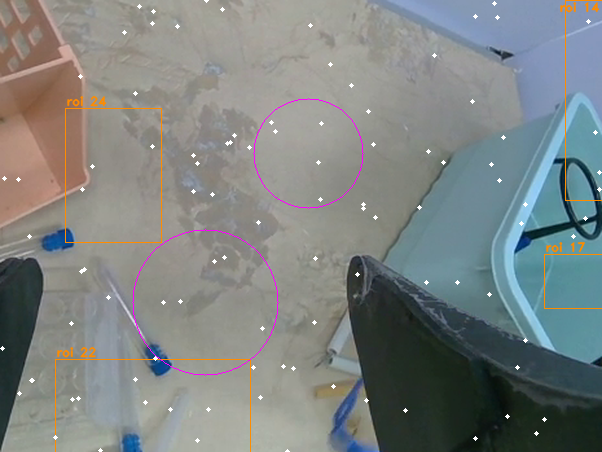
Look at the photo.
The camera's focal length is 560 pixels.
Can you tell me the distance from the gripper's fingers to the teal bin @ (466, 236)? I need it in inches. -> 14.5
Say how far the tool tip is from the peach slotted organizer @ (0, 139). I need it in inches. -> 9.4
